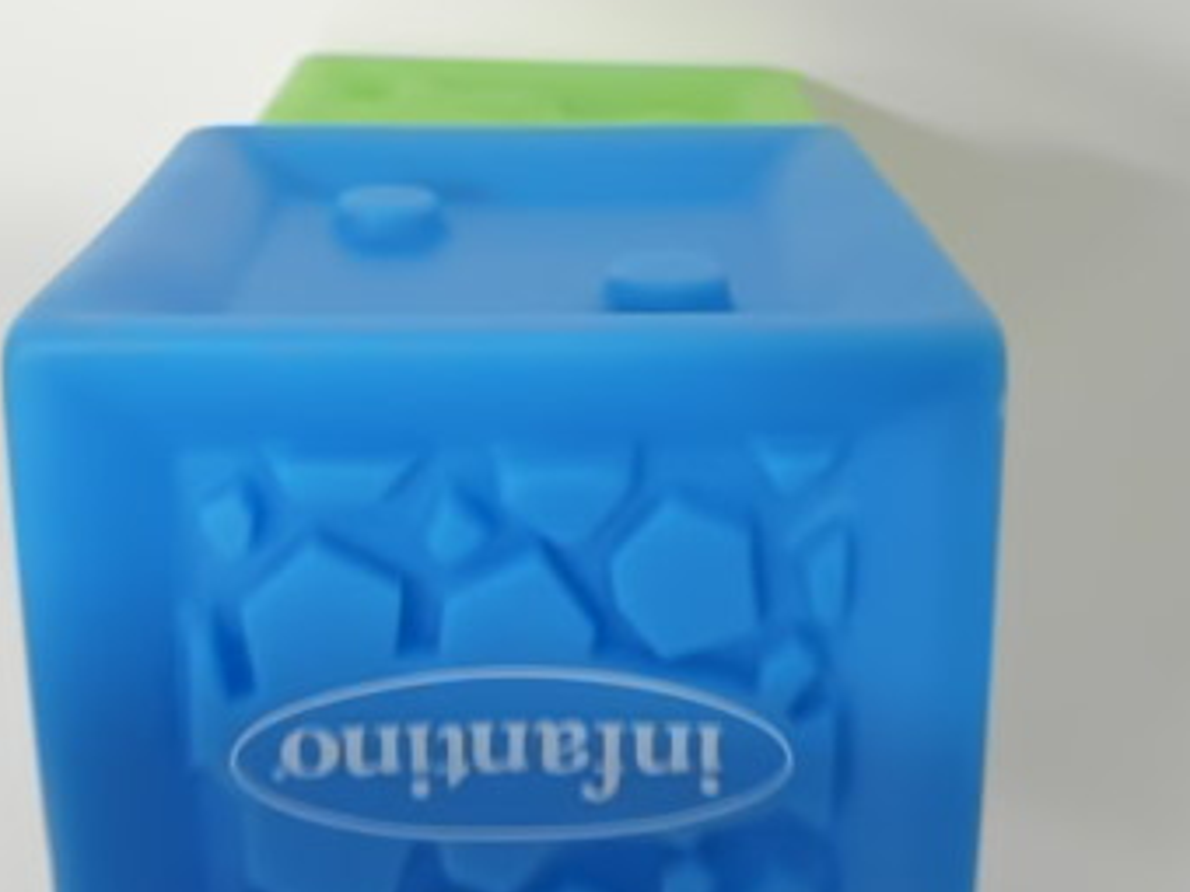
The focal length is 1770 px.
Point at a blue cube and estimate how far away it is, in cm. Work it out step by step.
Location: (509, 498)
Edges: (26, 613), (988, 613)
Apparent span = 988 - 26 = 962 px
True span ≈ 5.1 cm
Distance from the camera = focal length × true span / apparent span = 1770 × 5.1 / 962 = 9.4 cm
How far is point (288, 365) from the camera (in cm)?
9.1
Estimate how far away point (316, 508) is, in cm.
9.3
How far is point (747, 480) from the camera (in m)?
0.094
